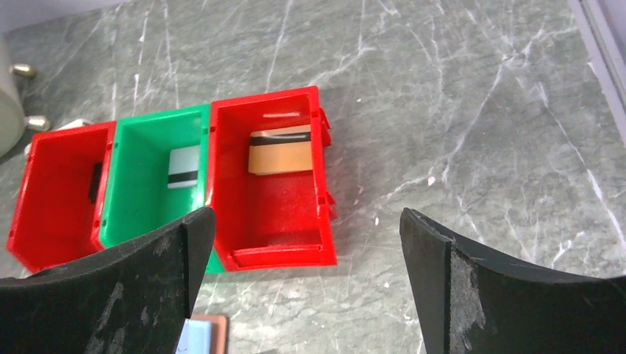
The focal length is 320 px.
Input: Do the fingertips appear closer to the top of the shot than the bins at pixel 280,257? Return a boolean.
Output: true
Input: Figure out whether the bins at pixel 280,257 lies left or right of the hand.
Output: left
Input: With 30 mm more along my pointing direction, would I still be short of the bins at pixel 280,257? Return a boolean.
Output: true
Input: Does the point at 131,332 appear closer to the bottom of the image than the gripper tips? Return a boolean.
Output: true
